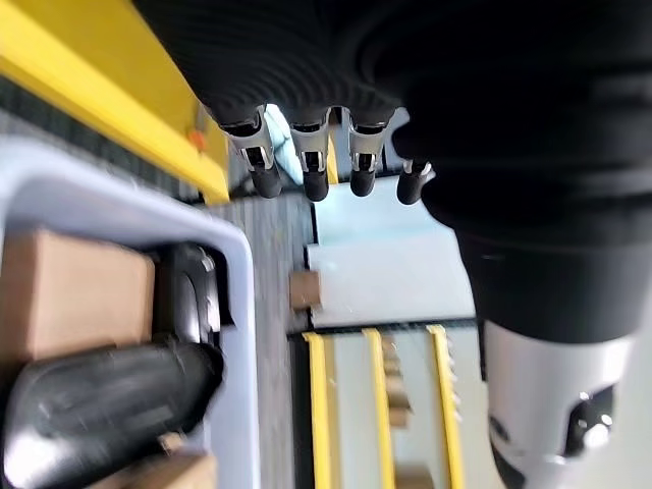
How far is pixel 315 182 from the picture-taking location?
17.7 cm

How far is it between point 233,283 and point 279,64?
401 millimetres

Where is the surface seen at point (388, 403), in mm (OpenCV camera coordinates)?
(255, 643, 1461)

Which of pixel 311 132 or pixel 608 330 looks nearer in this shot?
pixel 608 330

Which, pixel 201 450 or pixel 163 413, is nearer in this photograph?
pixel 163 413

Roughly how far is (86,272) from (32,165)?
0.458ft

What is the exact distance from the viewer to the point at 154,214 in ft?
0.95

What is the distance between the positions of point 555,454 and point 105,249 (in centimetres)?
36.8

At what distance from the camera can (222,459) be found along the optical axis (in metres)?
0.47

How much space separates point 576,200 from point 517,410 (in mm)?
42

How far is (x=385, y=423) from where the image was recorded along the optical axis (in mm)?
1393

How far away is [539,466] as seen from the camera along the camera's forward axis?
0.07 metres

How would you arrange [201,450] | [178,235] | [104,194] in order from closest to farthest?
[104,194]
[178,235]
[201,450]

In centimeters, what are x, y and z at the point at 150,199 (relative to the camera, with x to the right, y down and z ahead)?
(-15.4, -5.5, 27.0)

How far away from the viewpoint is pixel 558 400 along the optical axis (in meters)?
0.06

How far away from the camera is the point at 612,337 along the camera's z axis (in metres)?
0.05

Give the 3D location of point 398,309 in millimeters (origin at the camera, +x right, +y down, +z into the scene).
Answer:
(324, 223, 1559)

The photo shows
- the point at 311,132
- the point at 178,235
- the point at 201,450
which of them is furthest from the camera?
the point at 201,450

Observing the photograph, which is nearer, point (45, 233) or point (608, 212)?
point (608, 212)

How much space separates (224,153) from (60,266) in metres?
0.51

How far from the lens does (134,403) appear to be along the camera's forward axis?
0.34 m

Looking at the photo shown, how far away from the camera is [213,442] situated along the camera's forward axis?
470 millimetres
